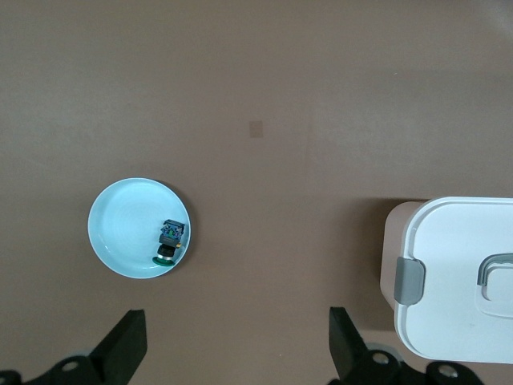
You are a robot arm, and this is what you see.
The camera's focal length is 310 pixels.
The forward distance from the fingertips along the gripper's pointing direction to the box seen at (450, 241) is 10.1 in.
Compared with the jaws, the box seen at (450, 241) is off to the right.
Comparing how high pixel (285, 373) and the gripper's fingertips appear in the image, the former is lower.
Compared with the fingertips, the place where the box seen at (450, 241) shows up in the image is higher.
